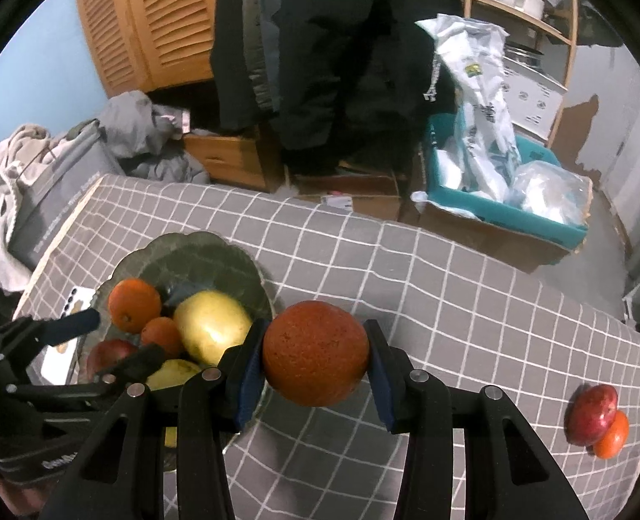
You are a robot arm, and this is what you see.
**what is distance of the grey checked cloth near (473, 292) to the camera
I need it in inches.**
9.2 in.

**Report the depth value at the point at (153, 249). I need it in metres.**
0.266 m.

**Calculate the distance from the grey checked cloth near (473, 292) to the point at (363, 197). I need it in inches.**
16.9 in.

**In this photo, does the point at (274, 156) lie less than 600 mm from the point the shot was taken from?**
No.

